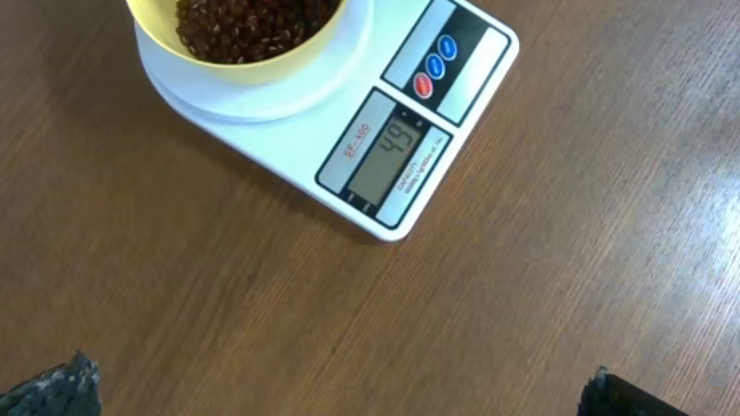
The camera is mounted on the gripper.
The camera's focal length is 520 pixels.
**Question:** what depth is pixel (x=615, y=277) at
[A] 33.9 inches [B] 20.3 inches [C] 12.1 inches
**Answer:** C

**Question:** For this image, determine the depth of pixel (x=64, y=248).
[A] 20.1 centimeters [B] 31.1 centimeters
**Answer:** B

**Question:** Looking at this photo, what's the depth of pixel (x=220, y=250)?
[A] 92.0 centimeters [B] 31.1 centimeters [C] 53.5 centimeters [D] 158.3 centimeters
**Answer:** B

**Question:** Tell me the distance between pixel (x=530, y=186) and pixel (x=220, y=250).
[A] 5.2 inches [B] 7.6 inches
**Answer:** B

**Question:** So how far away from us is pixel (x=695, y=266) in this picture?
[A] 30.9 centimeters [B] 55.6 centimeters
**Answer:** A

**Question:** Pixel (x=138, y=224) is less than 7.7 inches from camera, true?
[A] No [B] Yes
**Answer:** A

